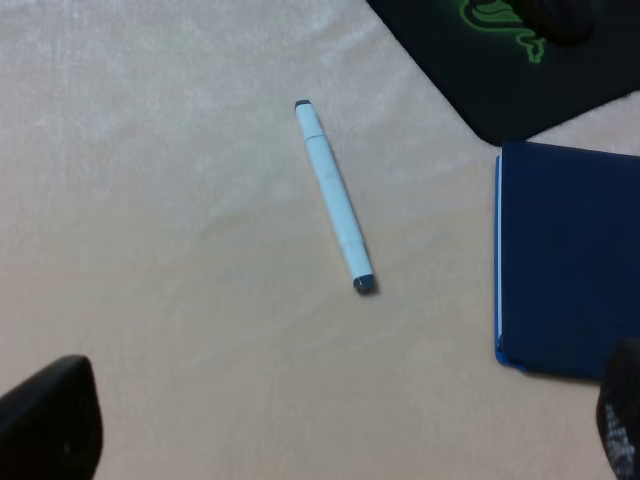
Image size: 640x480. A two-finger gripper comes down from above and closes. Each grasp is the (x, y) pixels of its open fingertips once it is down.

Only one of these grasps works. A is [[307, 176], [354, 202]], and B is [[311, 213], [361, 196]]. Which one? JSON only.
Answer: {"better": "B", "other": "finger_hits_object"}

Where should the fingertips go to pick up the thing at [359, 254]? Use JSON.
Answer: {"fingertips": [[303, 194], [356, 183]]}

